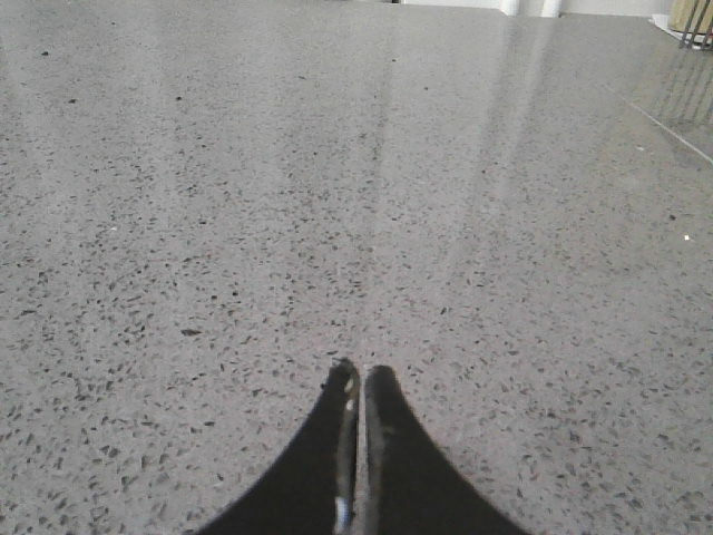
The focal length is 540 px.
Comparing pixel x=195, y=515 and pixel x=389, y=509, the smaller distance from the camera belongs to pixel x=389, y=509.
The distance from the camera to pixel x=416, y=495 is 70 mm.
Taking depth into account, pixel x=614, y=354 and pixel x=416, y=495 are 150 mm apart.
